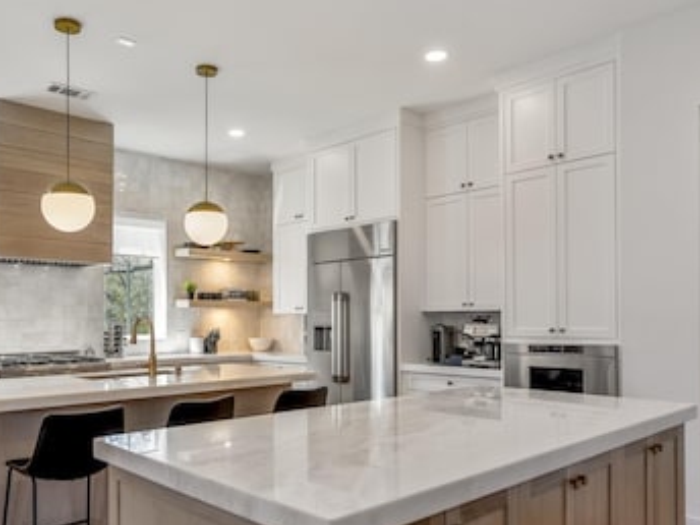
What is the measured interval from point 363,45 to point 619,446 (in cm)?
289

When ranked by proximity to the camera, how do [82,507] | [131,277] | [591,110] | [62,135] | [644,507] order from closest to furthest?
[644,507] < [82,507] < [591,110] < [62,135] < [131,277]

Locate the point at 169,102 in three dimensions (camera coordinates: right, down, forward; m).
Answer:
(-1.41, -1.23, 4.94)

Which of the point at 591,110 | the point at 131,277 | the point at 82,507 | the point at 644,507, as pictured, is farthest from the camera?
the point at 131,277

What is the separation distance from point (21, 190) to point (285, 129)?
2.27 meters

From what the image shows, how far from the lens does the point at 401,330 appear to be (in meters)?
5.07

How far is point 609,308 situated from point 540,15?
1.72 metres

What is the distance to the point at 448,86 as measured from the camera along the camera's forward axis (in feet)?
15.8

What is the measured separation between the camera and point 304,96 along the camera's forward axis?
4950 millimetres

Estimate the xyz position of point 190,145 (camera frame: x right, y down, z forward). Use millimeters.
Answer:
(-1551, -1114, 6114)

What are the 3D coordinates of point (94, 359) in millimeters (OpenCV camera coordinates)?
(-2178, 824, 5185)

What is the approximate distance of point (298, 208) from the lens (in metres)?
6.46

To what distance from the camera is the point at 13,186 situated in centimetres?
478

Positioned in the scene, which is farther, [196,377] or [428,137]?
[428,137]

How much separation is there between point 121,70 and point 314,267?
2.41 meters

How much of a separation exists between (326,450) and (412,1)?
268 centimetres

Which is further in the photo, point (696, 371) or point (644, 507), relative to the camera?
point (696, 371)

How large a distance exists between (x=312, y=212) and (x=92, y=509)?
3.45m

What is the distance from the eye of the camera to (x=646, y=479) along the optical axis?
2.27 m

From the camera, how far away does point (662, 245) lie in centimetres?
371

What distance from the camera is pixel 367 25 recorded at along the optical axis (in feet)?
12.5

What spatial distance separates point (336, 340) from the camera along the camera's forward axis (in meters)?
5.45

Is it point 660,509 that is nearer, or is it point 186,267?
point 660,509
